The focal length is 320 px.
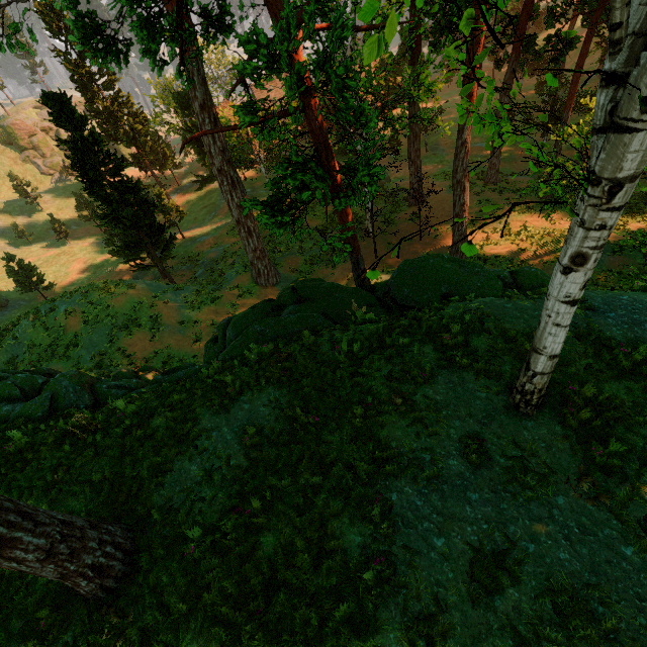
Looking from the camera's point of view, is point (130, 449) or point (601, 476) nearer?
point (601, 476)

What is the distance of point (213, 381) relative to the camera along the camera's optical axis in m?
8.32

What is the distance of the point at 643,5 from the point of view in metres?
2.79

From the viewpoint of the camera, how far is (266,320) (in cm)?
1074

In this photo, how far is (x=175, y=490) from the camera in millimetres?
6523

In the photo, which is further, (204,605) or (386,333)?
(386,333)

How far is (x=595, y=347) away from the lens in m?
6.71

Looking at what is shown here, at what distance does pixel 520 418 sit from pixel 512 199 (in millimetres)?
25811

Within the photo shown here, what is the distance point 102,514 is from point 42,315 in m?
20.8

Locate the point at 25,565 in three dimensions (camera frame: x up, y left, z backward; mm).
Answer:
(-3339, 4105, -4461)

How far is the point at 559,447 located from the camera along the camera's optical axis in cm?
564

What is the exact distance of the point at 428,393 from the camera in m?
6.71

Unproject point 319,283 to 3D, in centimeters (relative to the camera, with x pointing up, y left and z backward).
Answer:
(160, 14, -1292)

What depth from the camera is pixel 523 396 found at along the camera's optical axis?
5.92 m

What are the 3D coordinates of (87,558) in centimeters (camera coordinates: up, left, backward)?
(-370, 372, -509)

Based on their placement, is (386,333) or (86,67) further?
(86,67)

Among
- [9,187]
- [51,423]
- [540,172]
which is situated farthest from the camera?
[9,187]

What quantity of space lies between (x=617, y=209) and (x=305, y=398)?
5993 millimetres

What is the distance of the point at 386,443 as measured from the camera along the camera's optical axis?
20.2 feet

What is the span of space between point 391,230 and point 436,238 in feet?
12.7

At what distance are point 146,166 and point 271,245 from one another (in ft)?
108

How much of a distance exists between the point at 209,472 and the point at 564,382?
730cm

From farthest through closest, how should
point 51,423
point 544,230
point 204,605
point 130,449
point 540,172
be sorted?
point 544,230, point 540,172, point 51,423, point 130,449, point 204,605
